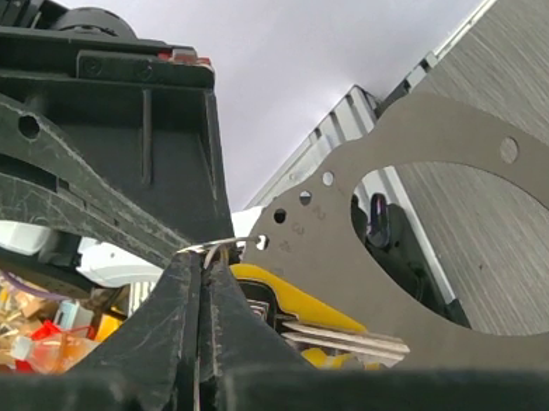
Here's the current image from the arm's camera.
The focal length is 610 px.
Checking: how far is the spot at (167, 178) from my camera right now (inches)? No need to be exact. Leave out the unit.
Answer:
7
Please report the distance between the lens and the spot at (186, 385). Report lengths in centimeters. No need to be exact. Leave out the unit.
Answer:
7
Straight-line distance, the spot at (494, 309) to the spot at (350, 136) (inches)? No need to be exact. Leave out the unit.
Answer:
12
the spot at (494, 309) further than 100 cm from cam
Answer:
Nope.
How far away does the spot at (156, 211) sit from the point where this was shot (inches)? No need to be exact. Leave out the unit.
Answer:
7
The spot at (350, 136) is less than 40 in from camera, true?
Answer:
Yep.
